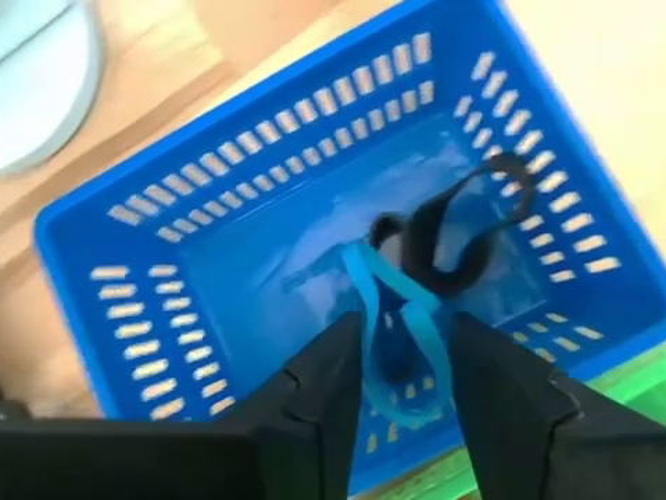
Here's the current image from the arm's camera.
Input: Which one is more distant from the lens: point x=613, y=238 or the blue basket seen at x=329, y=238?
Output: The blue basket seen at x=329, y=238
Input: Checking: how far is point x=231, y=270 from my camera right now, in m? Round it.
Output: 0.19 m
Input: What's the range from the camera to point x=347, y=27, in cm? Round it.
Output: 19 cm
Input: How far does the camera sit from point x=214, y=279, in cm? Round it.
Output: 19 cm
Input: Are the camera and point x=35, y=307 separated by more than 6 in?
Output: Yes
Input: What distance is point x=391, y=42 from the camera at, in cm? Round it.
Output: 13 cm
